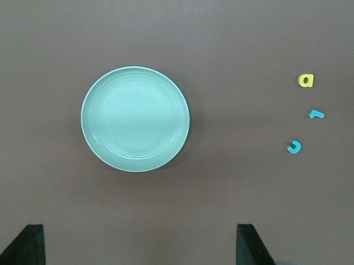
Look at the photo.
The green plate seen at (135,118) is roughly 19.9 cm across.
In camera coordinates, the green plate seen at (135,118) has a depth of 61.2 cm.
